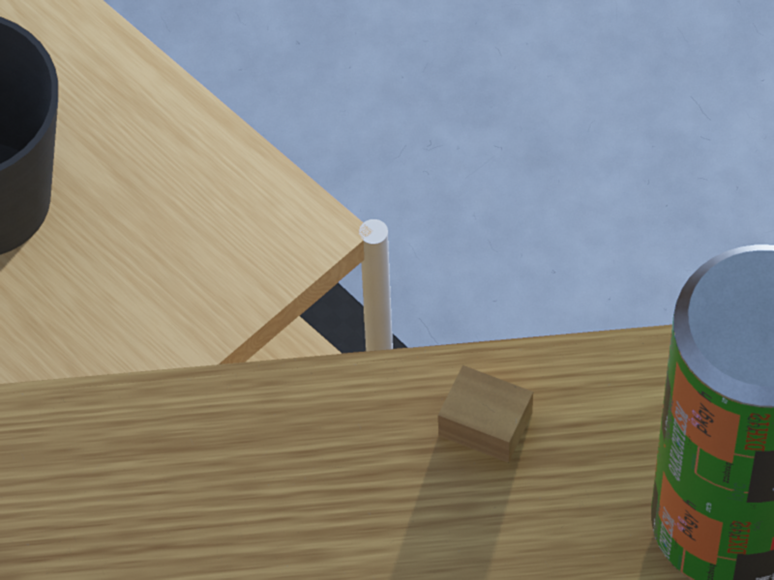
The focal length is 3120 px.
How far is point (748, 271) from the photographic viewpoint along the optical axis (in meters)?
0.897

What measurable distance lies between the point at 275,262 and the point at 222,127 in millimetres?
77

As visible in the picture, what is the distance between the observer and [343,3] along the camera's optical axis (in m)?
2.674

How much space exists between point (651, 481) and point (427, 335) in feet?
4.909

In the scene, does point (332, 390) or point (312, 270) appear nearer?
point (332, 390)

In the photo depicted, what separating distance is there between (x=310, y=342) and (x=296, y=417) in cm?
52.6

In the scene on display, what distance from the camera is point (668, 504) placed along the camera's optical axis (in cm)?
96.6

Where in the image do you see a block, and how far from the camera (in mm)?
(485,414), 1010 mm

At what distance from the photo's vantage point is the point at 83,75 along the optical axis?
1456 mm

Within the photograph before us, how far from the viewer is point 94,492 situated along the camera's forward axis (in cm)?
101.5

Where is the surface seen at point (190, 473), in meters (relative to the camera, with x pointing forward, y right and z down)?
(1.018, -0.064, 0.060)

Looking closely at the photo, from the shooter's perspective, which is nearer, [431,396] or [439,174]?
[431,396]

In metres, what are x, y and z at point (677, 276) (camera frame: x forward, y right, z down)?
(2.530, 0.236, -0.011)

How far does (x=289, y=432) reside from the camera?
1025 mm

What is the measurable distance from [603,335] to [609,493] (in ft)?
0.192

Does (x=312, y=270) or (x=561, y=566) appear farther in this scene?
(x=312, y=270)

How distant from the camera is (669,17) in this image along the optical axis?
265.9 centimetres

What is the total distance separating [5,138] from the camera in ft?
4.688
